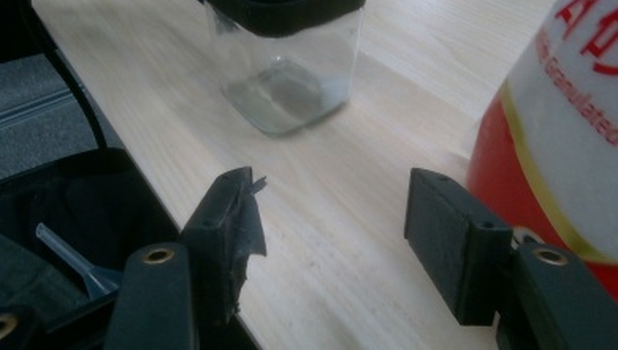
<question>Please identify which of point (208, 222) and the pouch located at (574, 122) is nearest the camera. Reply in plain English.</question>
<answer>Point (208, 222), it seems.</answer>
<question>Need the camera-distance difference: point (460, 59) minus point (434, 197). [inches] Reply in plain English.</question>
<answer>Approximately 7.6 inches.</answer>
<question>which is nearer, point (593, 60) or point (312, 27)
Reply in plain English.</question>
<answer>Point (593, 60) is closest.</answer>
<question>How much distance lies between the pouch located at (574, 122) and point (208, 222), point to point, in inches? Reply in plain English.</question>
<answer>Straight line: 4.3 inches.</answer>
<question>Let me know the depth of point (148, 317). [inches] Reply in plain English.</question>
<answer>About 2.1 inches from the camera.</answer>
